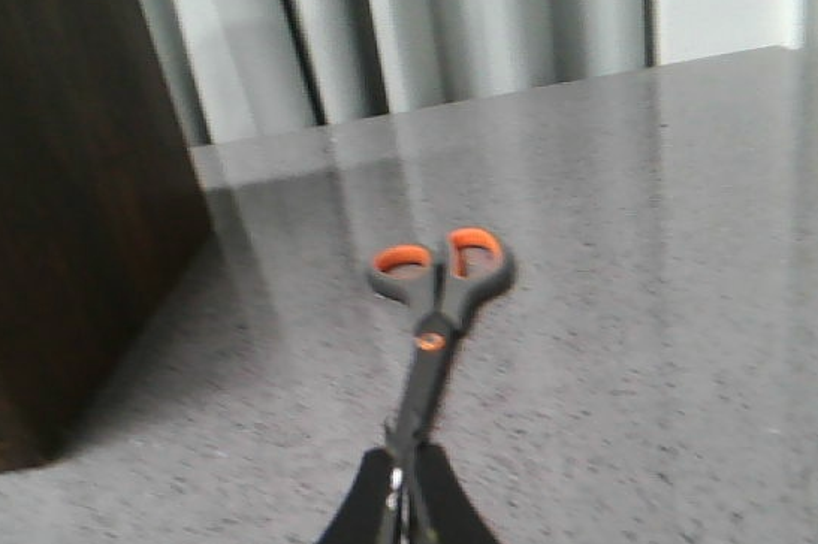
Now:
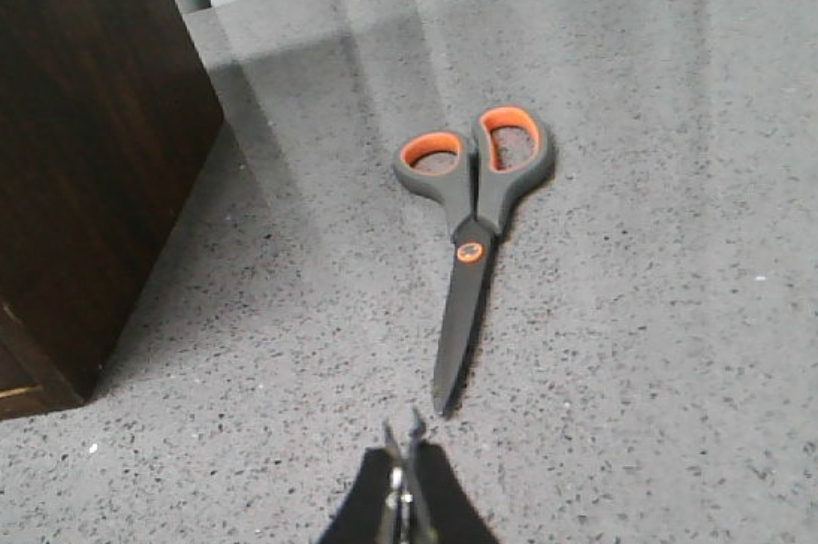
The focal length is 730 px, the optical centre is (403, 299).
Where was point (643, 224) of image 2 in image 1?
[590, 328]
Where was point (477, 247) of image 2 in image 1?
[437, 337]
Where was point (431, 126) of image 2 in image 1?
[403, 242]
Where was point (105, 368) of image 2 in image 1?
[69, 433]
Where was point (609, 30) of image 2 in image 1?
[567, 177]
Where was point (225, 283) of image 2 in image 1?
[195, 363]
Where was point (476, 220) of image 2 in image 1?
[437, 315]
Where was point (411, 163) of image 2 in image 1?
[383, 270]
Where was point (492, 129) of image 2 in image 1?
[459, 247]
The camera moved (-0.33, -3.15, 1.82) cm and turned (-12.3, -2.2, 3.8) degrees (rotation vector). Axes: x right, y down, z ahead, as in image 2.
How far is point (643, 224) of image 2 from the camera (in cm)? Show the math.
Same point in image 1: (590, 328)
Lens distortion: small
With the camera's turn undone = (590, 328) rotated by (12.3, 2.2, -3.8) degrees = (620, 156)
Parallax in y = 156 - 224 = -68 px
Pixels from centre = 156 - 299 = -143 px
Depth = (focal length × move down - pixels from centre × move ahead) / parallax = (730 × (-3.15) - (-143) × 1.82) / (-68) = (-2299.5 - (-260.26)) / (-68) = -2039.24 / (-68) = 30.0 cm
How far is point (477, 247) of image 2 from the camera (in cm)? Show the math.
Same point in image 1: (437, 337)
Lens distortion: small
With the camera's turn undone = (437, 337) rotated by (12.3, 2.2, -3.8) degrees = (463, 176)
Parallax in y = 176 - 247 = -71 px
Pixels from centre = 176 - 299 = -123 px
Depth = (focal length × move down - pixels from centre × move ahead) / parallax = (730 × (-3.15) - (-123) × 1.82) / (-71) = (-2299.5 - (-223.86)) / (-71) = -2075.64 / (-71) = 29.2 cm
